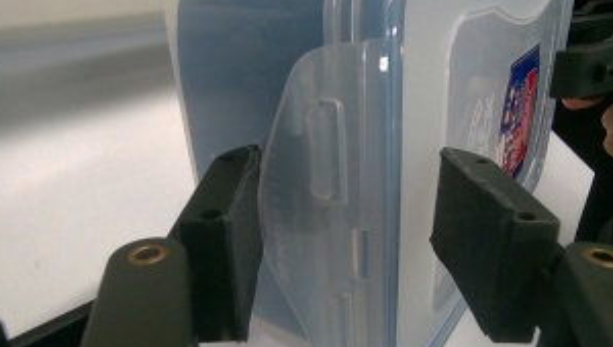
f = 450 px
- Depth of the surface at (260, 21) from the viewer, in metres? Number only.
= 0.109
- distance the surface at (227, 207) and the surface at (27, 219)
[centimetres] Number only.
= 12.7
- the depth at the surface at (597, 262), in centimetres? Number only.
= 6.8
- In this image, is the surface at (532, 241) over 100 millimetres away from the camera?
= no
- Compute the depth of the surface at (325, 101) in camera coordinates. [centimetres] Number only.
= 10.0
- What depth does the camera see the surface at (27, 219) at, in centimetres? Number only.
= 16.9
